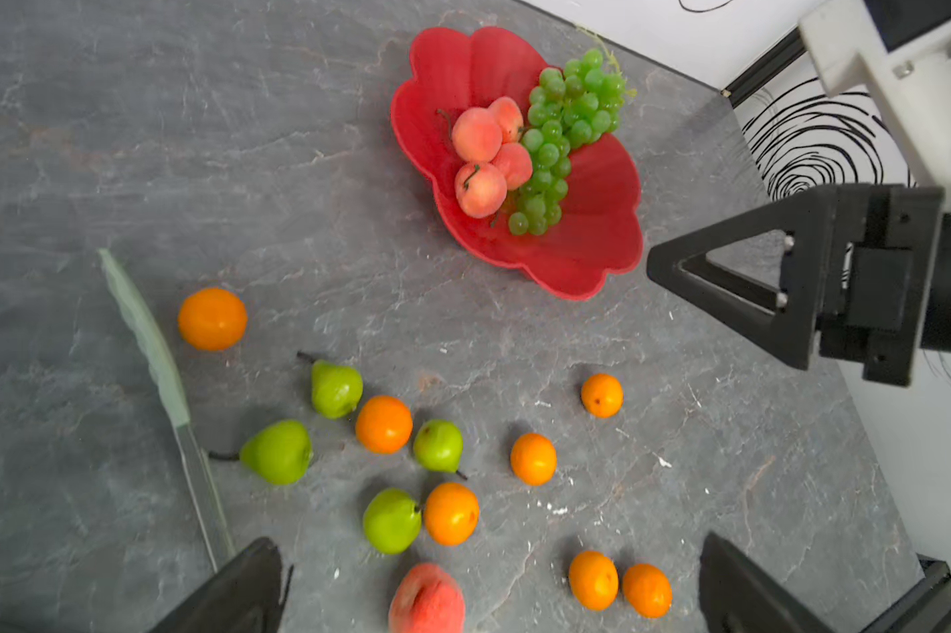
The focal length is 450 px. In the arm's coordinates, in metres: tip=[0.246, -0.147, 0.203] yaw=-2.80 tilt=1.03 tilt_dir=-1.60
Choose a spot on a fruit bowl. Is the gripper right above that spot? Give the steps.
Fruit bowl: pixel (590, 253)
Going straight down, the gripper lands at: (309, 542)
Offset right in the image: about 0.205 m
Offset up in the image: about 0.219 m
Image right, in the arm's axes = (cos(yaw), sin(yaw)) = (cos(-2.80), sin(-2.80)) = (-0.942, -0.335)
Image up, in the arm's axes = (-sin(yaw), cos(yaw)) = (0.335, -0.942)
Move = offset right * image right + offset up * image up = 0.205 * (-0.942, -0.335) + 0.219 * (0.335, -0.942) = (-0.120, -0.275) m
New position = tip + move = (0.246, -0.147) + (-0.120, -0.275) = (0.126, -0.422) m
Distance to move = sqrt((-0.120)^2 + (-0.275)^2) = 0.300 m
Lined up (within 0.02 m)? 0.300 >= 0.02, so no
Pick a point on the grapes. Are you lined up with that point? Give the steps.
Grapes: pixel (563, 123)
Going straight down, the gripper lands at: (309, 542)
Offset right in the image: about 0.170 m
Offset up in the image: about 0.335 m
Image right, in the arm's axes = (cos(yaw), sin(yaw)) = (cos(-2.80), sin(-2.80)) = (-0.942, -0.335)
Image up, in the arm's axes = (-sin(yaw), cos(yaw)) = (0.335, -0.942)
Move = offset right * image right + offset up * image up = 0.170 * (-0.942, -0.335) + 0.335 * (0.335, -0.942) = (-0.048, -0.373) m
New position = tip + move = (0.246, -0.147) + (-0.048, -0.373) = (0.198, -0.520) m
Distance to move = sqrt((-0.048)^2 + (-0.373)^2) = 0.376 m
Lined up (within 0.02 m)? 0.376 >= 0.02, so no
